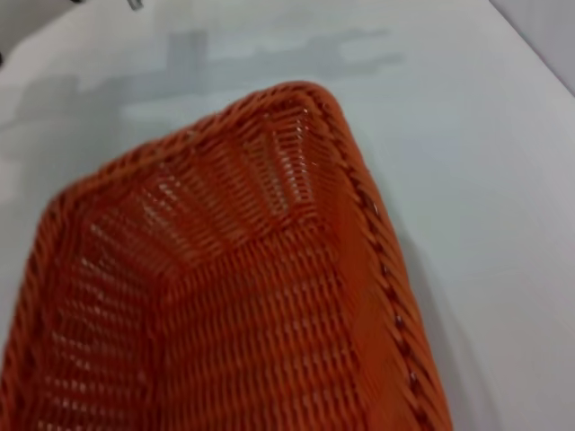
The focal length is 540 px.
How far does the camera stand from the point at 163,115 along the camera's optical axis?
22.06 inches

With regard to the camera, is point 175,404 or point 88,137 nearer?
point 175,404

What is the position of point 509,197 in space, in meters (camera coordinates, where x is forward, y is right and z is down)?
(0.417, 0.165, -0.014)

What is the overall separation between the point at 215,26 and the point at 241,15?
0.035 meters

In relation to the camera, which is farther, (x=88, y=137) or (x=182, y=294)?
(x=88, y=137)

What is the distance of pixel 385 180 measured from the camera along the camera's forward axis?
45.0 cm

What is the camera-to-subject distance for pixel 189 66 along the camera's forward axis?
613mm

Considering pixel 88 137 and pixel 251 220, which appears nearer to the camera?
pixel 251 220

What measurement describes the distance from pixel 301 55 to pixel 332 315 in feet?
1.078

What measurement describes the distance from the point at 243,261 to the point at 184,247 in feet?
0.156

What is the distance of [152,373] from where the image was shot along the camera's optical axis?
377 mm

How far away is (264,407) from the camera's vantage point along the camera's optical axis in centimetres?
34.1

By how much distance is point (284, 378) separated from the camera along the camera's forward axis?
350mm

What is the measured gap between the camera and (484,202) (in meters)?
0.418

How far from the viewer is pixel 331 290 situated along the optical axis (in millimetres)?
386

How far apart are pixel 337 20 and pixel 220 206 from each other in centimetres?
32.7

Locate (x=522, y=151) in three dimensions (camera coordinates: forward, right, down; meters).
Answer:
(0.449, 0.187, -0.054)

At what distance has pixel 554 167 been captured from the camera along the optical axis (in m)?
0.431

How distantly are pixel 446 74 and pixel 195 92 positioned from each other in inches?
10.14

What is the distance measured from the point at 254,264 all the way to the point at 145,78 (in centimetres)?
30.7

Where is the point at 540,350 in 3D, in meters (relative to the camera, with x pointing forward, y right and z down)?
(0.336, 0.151, 0.082)
